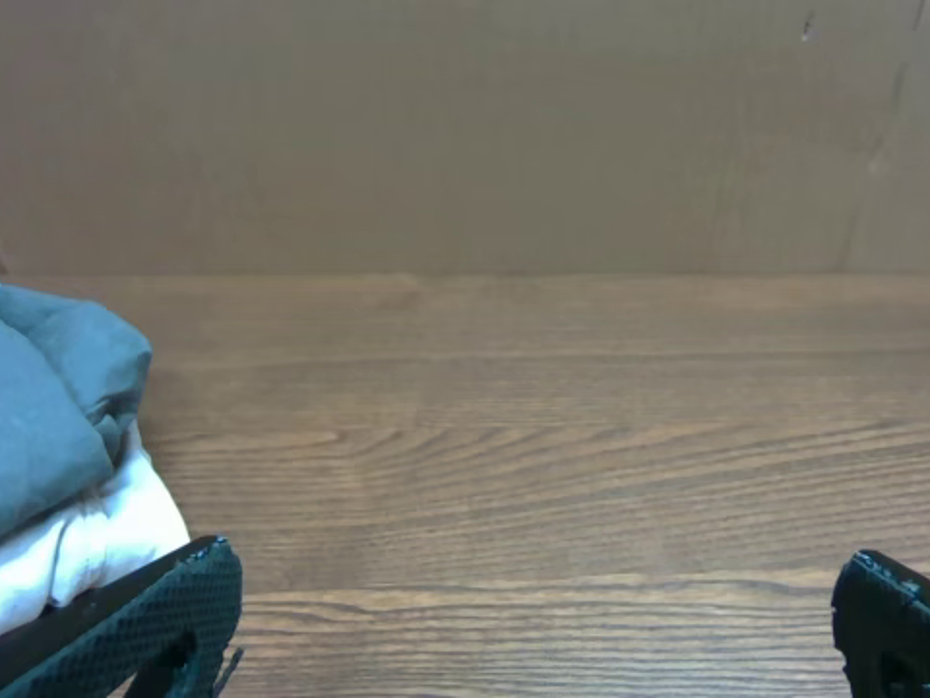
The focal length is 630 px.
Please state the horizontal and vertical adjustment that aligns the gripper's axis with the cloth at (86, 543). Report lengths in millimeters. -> left by 198, then down by 122
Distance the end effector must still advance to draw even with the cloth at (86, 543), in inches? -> 5.3
